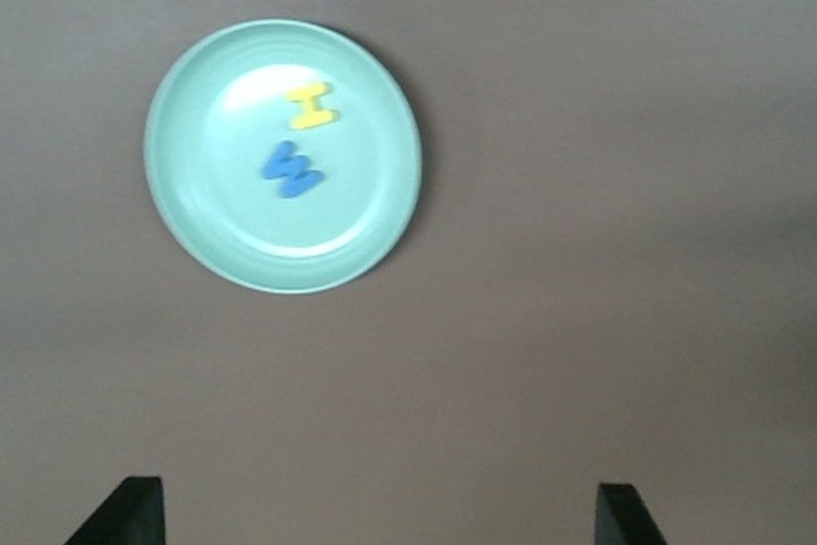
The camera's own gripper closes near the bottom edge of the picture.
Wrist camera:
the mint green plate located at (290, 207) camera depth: 0.557 m.
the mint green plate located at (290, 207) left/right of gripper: Left.
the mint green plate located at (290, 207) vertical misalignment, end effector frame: 0.054 m up.
